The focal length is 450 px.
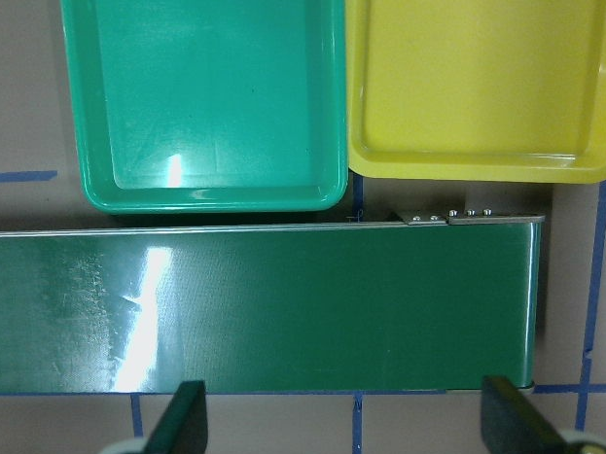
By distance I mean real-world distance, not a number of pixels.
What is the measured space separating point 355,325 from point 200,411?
0.271 meters

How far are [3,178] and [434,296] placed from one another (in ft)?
1.428

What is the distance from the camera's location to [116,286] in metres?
0.403

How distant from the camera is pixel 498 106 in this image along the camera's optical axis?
0.420 m

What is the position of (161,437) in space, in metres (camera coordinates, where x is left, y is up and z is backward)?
(0.035, -0.052, -0.112)

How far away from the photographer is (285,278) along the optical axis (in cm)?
39.2

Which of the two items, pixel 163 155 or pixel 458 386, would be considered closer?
pixel 458 386

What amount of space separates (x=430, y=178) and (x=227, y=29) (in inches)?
9.08

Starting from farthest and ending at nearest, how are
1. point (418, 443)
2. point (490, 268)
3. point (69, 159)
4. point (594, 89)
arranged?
point (418, 443) → point (69, 159) → point (594, 89) → point (490, 268)

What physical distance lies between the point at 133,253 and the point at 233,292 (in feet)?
0.306

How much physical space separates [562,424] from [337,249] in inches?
13.02

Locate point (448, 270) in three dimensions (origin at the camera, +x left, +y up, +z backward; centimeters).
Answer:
(-12.4, -3.7, -38.4)

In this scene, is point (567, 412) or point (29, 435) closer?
point (567, 412)

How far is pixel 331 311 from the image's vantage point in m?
0.395

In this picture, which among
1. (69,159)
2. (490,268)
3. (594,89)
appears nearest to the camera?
(490,268)

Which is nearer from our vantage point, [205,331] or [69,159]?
[205,331]

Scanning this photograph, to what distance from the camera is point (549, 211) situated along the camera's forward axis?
43.9 cm

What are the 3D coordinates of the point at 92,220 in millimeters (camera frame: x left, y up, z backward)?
(214, 7, -462)

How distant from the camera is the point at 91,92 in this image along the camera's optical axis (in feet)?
1.390

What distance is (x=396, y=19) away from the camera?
41.0 cm

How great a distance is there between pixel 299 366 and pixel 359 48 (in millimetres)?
290

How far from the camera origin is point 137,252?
0.395m

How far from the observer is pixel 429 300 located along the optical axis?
0.390 metres
